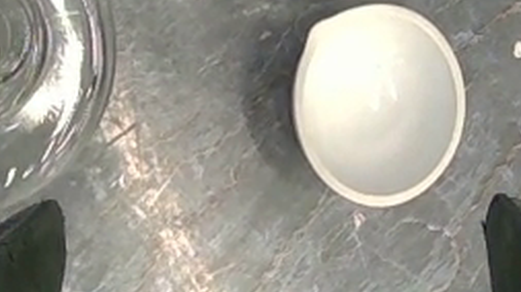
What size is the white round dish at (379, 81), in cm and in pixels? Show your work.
Actual span ≈ 6.5 cm
Opposite edges: (378, 5), (378, 206)
Span in the image = 206 - 5 = 201 px
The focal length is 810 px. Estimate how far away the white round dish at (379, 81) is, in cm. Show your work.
Depth = focal length * actual span / span in the image = 810 * 6.5 / 201 = 26.2 cm
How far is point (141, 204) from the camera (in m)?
0.248
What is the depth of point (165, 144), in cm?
25.1
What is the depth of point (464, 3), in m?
0.305
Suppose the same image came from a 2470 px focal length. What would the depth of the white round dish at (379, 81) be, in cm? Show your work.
Depth = focal length * actual span / span in the image = 2470 * 6.5 / 201 = 79.9 cm
